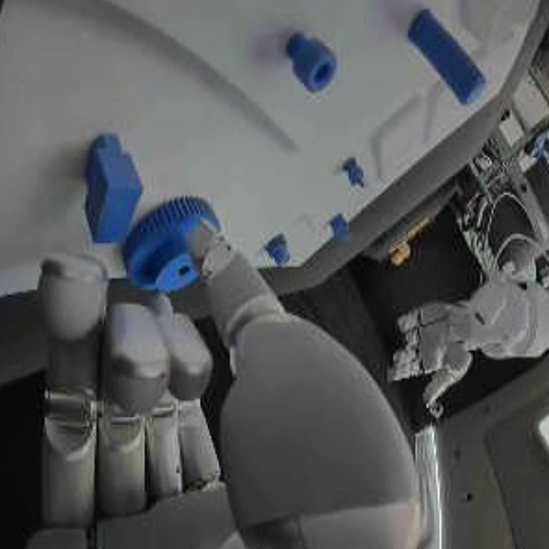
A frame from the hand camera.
### Can you tell how far the spot at pixel (381, 277) is from the camera in centimetres? No need to be exact. Just the number.
283

### what's the gap in depth from the blue block at (112, 186) to the gear at (169, 242)
(Unit: centimetres) No need to be exact. Just the number.
6

### If I'm looking through this camera, how far away is the board at (214, 67) in centimetres? No need to be exact. Just the number.
8

### Depth estimate for the spot at pixel (193, 156), please. (Unit: centimetres) No need to be exact. Just the number.
11

### Distance of the spot at pixel (384, 316) from the lens in centimetres? No need to be exact. Just the number.
282

### Give the depth of the spot at pixel (91, 169) relative to the camera. (Unit: centimetres) No need to be exact. Just the number.
7

### Need the farther of the spot at pixel (51, 190) and the spot at pixel (264, 97) from the camera.
spot at pixel (264, 97)

